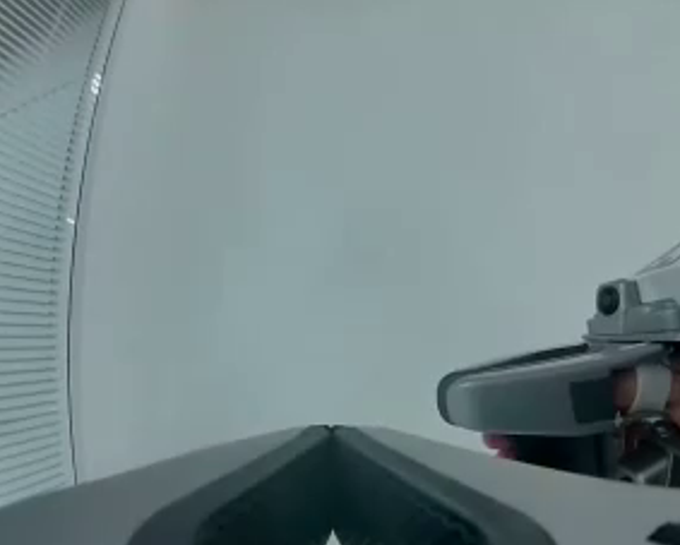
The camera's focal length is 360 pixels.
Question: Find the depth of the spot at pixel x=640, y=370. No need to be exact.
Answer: 13 centimetres

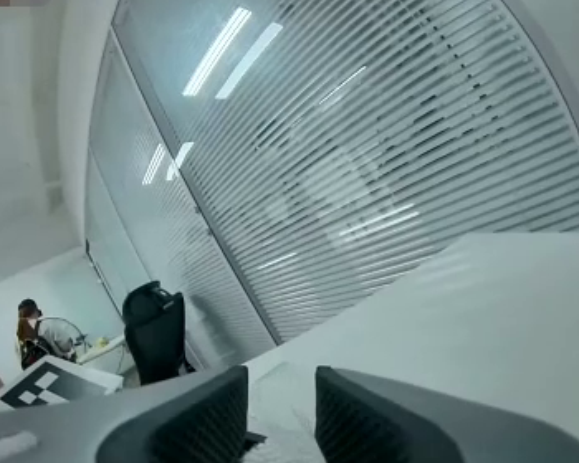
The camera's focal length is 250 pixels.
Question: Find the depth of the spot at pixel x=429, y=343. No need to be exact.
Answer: 23 centimetres

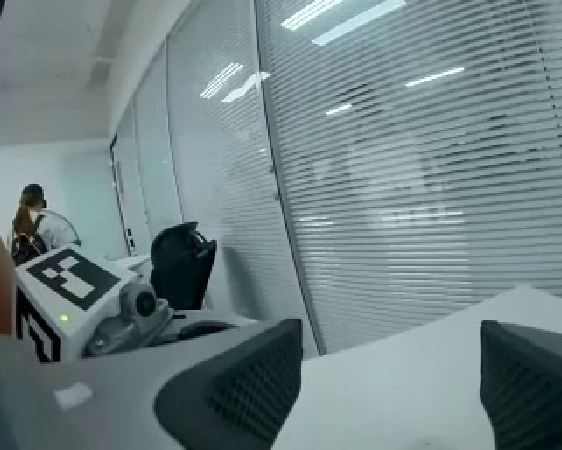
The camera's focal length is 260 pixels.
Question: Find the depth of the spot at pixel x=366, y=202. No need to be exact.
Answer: 80 centimetres

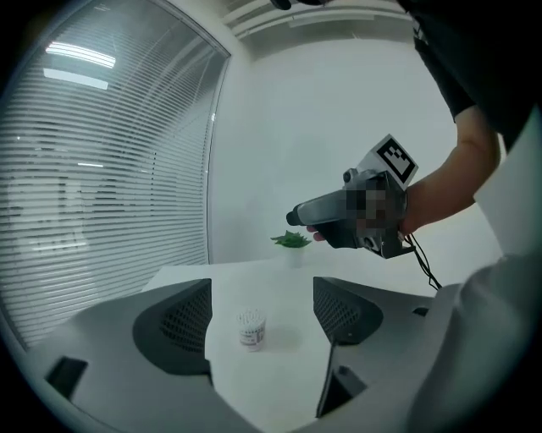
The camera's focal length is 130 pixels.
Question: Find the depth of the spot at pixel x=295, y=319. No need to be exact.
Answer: 26 centimetres

